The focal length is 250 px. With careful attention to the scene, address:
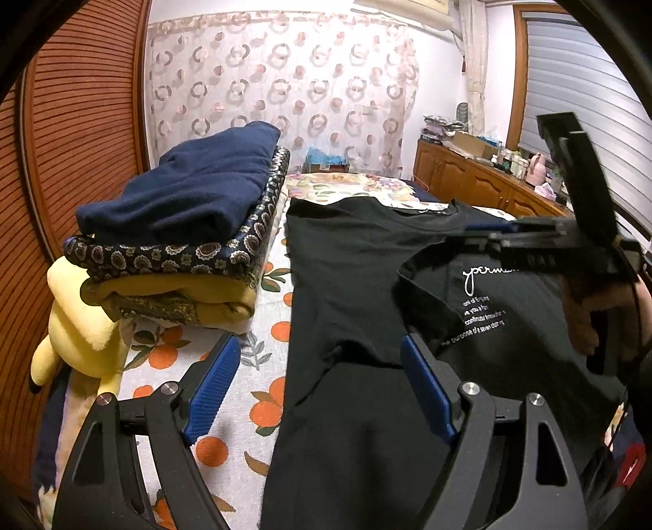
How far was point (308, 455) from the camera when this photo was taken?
4.29 inches

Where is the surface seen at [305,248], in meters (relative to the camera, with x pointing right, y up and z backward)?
(-0.015, 0.028, -0.252)

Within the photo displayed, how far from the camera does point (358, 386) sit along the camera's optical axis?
0.476 feet

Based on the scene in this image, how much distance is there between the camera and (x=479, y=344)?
0.548 feet

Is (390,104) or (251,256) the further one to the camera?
(390,104)

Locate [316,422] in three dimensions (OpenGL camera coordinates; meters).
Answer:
(-0.002, -0.080, -0.125)

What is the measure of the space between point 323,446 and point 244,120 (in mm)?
1968

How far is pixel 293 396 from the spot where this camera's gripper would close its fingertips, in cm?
3.9

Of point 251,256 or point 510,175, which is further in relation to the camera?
point 510,175

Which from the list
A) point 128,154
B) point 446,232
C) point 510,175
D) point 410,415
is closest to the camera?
point 410,415

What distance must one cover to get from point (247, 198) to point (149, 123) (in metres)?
2.02

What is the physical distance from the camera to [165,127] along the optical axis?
1.39m

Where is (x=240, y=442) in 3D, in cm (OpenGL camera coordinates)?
(-4.5, -9.3, -11.6)

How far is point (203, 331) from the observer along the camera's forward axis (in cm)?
17.5

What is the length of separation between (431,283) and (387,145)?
199.0 centimetres

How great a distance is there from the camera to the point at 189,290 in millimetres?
148

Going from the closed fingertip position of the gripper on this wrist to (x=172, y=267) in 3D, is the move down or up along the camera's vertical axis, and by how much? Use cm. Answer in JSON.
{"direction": "up", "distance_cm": 4.1}

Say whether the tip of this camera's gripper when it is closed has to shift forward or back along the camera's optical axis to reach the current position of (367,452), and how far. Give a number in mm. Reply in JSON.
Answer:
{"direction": "back", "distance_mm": 20}

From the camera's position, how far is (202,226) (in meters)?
0.14

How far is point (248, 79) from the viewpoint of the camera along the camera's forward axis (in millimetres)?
1353

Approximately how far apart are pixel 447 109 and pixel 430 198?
1282 millimetres

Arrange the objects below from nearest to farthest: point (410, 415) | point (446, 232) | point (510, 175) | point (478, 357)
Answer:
1. point (410, 415)
2. point (478, 357)
3. point (446, 232)
4. point (510, 175)

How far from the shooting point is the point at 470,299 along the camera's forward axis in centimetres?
21.1

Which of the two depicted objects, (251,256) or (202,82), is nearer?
(251,256)

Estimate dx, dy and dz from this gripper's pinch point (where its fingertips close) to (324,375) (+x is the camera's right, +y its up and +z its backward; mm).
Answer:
(2, -27, -22)

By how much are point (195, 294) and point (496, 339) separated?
0.23 meters

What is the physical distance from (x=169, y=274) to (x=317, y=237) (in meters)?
0.16
